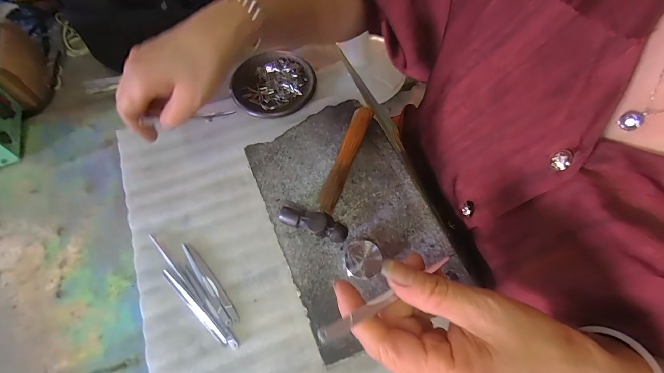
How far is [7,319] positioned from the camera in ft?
1.071

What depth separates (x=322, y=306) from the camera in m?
0.275

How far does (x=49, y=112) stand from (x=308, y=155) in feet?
1.337

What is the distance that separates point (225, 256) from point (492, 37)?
322 mm

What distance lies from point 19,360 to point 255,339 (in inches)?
9.22

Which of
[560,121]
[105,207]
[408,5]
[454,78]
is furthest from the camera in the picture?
[105,207]

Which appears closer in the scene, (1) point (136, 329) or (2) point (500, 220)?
(2) point (500, 220)

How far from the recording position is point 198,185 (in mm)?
384

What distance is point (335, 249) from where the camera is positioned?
295mm

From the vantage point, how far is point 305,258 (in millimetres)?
292

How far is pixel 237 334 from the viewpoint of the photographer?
31.3cm

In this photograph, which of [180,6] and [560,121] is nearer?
[560,121]

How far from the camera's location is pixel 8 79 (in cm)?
40.8

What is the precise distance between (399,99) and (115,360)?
1.055 m

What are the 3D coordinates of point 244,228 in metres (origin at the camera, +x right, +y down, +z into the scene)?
(-0.100, 0.048, 0.360)

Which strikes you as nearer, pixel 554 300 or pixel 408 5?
pixel 554 300

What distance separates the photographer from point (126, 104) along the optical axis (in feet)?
0.876

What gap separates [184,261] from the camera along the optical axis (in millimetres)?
342

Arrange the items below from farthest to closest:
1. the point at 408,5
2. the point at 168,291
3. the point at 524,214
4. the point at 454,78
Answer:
the point at 168,291 → the point at 408,5 → the point at 454,78 → the point at 524,214

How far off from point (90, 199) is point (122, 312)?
0.485 feet

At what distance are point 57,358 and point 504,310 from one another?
40.4cm

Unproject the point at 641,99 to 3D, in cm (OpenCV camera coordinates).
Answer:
(17.2, -4.8, 17.5)

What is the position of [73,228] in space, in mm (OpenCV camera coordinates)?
(-302, 49, 367)
